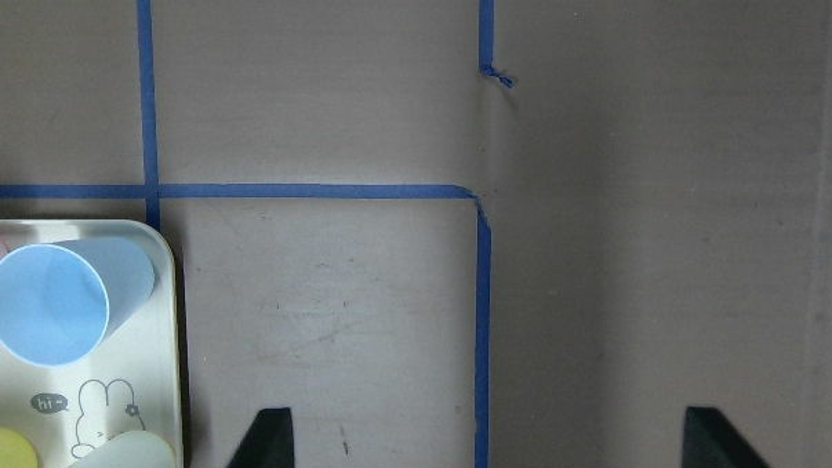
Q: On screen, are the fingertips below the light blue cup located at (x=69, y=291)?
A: yes
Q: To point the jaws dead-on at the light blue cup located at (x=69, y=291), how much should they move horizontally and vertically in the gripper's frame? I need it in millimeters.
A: left: 277 millimeters, then down: 44 millimeters
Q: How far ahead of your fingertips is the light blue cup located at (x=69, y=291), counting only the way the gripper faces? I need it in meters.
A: 0.286 meters
